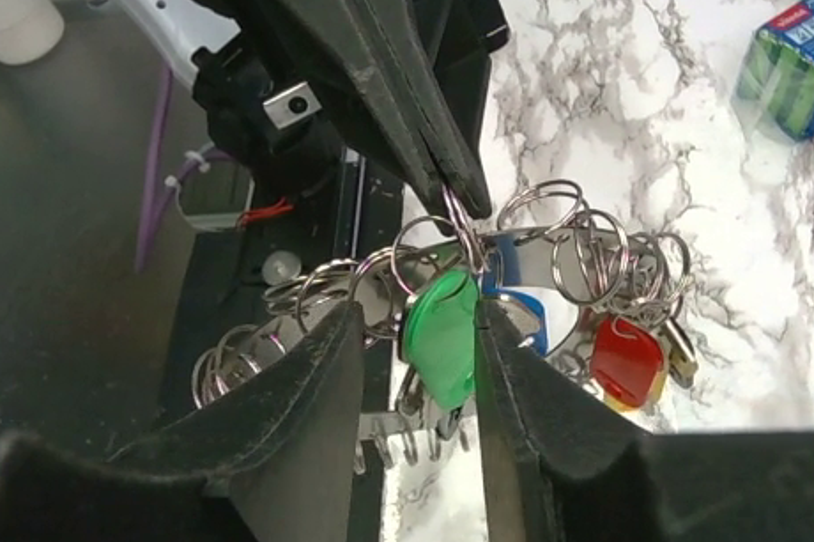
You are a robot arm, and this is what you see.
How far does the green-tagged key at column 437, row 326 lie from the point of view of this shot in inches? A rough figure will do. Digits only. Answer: 6
